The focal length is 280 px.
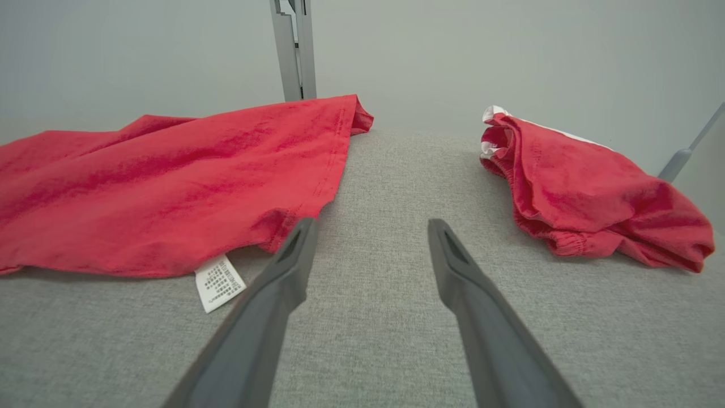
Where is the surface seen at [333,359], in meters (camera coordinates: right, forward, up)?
(-0.015, 0.146, -0.081)

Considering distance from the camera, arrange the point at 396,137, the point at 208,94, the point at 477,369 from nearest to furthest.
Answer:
1. the point at 477,369
2. the point at 396,137
3. the point at 208,94

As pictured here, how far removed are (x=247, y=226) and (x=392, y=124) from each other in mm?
556

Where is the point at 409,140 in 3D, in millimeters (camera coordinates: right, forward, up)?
(58, 348, 80)

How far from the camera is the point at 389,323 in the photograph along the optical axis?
0.530 ft

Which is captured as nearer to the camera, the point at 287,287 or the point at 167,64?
the point at 287,287

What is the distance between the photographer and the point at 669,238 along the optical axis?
189mm

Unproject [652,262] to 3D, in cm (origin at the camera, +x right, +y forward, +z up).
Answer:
(21.6, 20.0, -4.2)

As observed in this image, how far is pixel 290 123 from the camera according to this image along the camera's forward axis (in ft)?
0.985

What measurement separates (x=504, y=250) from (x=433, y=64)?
0.512 meters

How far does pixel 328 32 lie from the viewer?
56.6 cm

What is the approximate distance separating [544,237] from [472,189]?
7.7 cm

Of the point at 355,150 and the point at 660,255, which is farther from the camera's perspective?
the point at 355,150

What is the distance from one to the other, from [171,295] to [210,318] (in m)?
0.032

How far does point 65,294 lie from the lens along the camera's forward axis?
16.5 centimetres

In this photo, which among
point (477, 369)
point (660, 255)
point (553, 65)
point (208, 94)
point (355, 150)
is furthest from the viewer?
point (208, 94)

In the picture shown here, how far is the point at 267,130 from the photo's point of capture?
0.956 feet

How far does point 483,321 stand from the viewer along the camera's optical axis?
0.068 meters

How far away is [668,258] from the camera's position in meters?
0.197

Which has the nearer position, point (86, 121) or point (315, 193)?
point (315, 193)

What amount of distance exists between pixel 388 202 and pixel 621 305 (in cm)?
17.4

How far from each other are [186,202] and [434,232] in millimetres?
197

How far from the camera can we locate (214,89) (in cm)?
64.5
